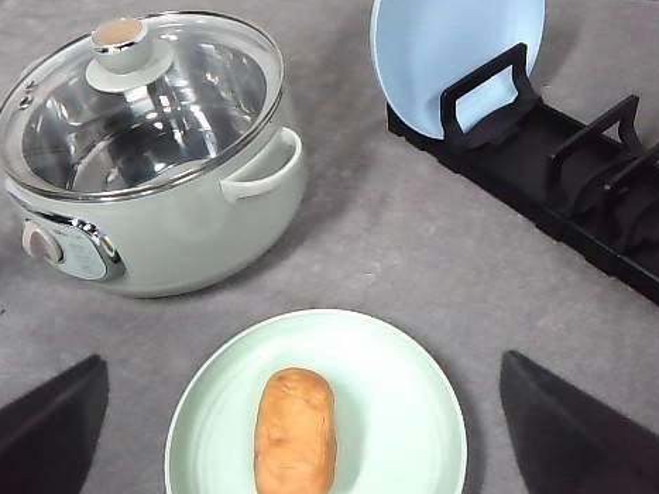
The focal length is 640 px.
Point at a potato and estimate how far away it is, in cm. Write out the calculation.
Pixel: (294, 434)
Edge pixels: (254, 438), (335, 438)
Size in the image = 335 - 254 = 81 px
Actual size ≈ 5.1 cm
Depth = focal length * actual size / size in the image = 640 * 5.1 / 81 = 40.3 cm
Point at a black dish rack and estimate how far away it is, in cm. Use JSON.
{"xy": [654, 198], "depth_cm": 51.7}
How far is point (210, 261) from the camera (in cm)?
51.3
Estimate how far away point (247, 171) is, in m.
0.480
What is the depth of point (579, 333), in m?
0.477
